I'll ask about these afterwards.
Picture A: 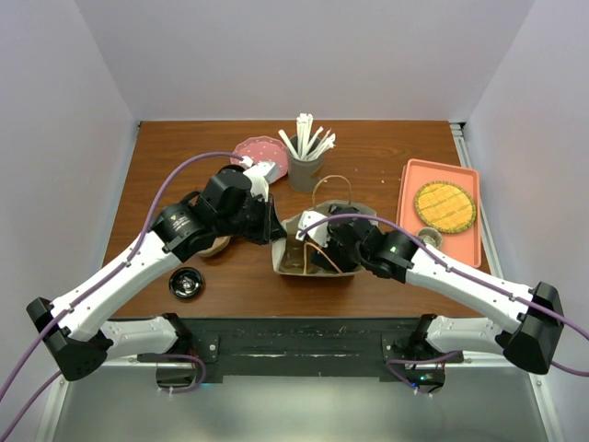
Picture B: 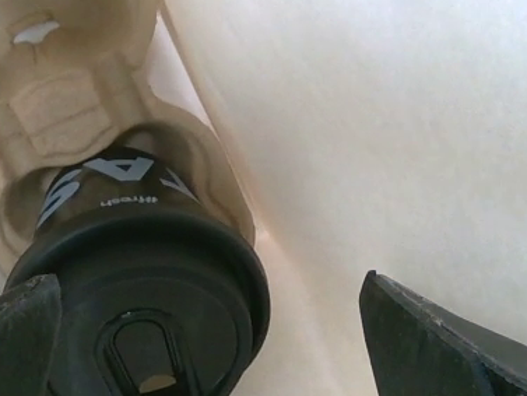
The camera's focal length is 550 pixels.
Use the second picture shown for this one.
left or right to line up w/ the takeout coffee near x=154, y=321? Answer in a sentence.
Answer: For the takeout coffee near x=154, y=321, it's left.
